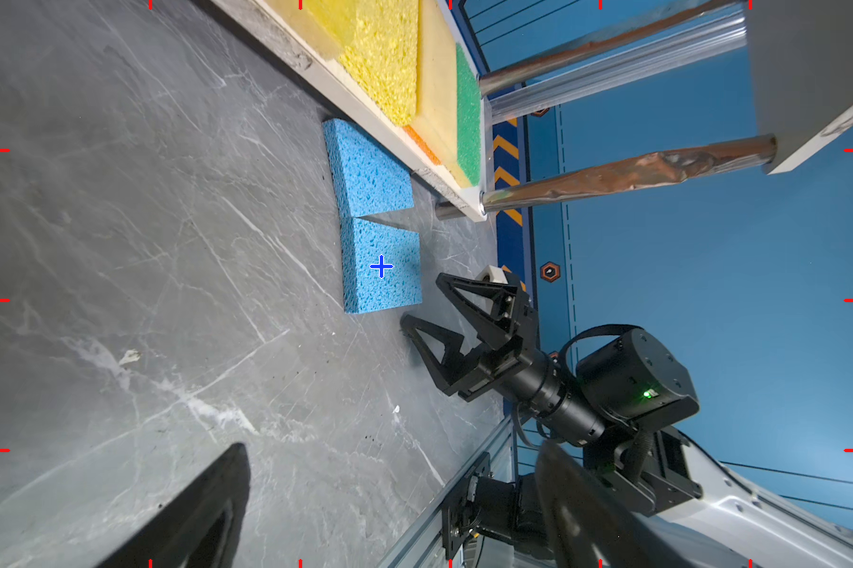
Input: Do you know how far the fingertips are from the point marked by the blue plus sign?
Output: It's 216 mm.
